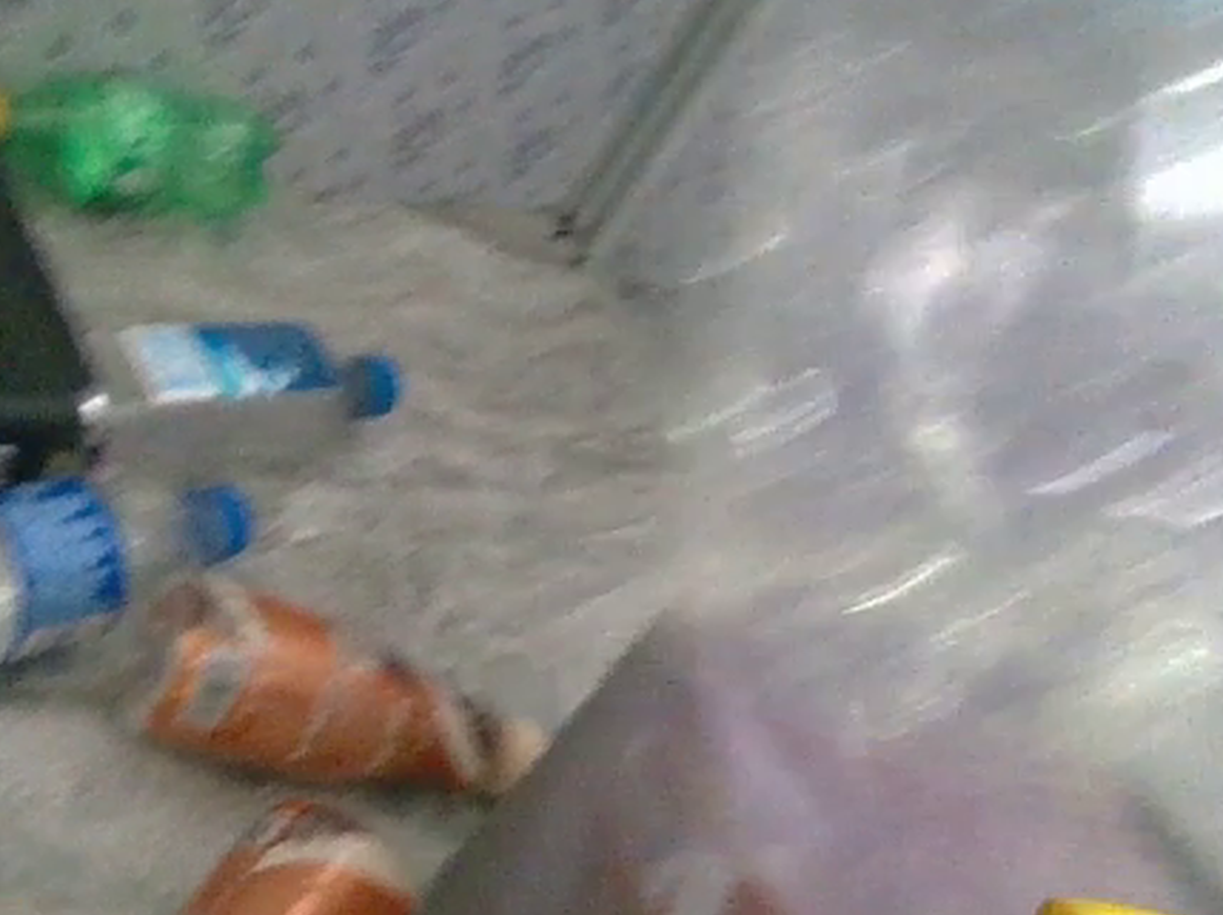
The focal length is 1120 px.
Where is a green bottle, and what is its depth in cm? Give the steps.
Pixel: (132, 146)
Opposite edges: (113, 214), (127, 75)
Size in the image = √((127 − 113)² + (214 − 75)²) = 140 px
Real size ≈ 6.8 cm
Distance from the camera = focal length × real size ÷ size in the image = 1120 × 6.8 ÷ 140 = 54.4 cm
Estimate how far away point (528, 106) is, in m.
0.79
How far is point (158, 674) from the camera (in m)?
0.37
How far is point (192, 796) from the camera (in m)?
0.40
